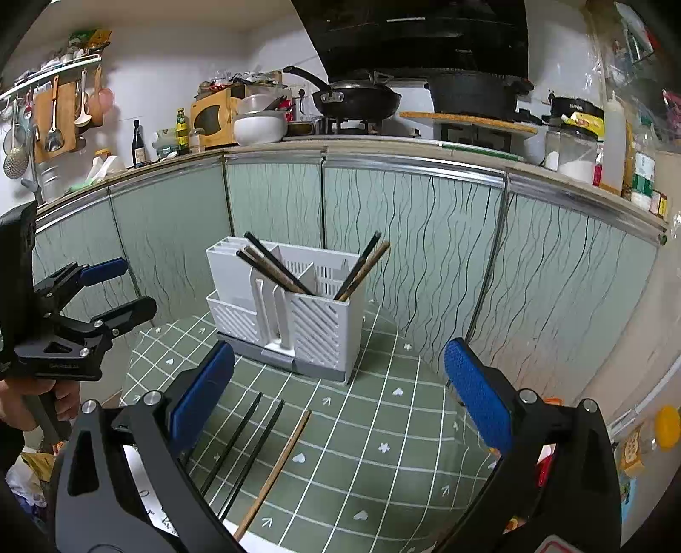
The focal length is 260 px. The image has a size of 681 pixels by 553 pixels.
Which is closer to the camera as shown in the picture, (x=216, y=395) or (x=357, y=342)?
(x=216, y=395)

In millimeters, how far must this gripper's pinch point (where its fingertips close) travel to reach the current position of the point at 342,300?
164

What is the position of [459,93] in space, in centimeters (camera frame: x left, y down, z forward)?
(-33.9, -49.9, 54.6)

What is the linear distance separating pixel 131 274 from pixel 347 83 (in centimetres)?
92.5

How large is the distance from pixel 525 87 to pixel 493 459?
85.2cm

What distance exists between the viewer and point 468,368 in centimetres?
8.9

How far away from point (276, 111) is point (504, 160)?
67.6 centimetres

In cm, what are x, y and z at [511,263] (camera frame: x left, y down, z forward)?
(-36.4, -1.9, 46.3)

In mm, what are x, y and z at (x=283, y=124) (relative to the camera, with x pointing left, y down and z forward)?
(182, -490, 760)

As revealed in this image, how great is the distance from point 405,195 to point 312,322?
37.9 cm

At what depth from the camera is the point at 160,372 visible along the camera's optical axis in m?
0.365

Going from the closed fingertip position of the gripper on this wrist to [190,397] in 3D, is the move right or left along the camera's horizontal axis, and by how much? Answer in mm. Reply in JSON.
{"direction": "left", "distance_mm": 50}

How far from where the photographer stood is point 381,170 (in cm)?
56.3

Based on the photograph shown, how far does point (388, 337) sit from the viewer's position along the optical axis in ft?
1.525

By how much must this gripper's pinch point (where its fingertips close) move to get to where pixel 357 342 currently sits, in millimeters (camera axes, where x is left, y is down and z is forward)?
(-29, 72, 265)

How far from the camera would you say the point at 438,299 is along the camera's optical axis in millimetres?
616

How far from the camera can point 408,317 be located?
69.2cm

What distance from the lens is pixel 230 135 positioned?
1000 mm

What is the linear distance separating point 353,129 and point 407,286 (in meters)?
0.593

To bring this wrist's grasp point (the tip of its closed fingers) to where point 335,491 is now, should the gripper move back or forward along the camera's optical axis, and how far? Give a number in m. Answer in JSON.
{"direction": "forward", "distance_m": 0.099}

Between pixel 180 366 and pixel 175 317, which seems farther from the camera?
pixel 175 317

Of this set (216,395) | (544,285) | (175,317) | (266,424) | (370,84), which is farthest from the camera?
(175,317)

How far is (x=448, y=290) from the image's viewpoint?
59.2 cm

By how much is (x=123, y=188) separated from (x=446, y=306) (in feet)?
3.198

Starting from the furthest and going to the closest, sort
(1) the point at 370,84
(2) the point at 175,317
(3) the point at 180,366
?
1. (2) the point at 175,317
2. (1) the point at 370,84
3. (3) the point at 180,366

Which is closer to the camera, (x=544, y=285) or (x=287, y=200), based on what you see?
(x=544, y=285)

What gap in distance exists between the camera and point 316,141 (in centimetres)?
62.8
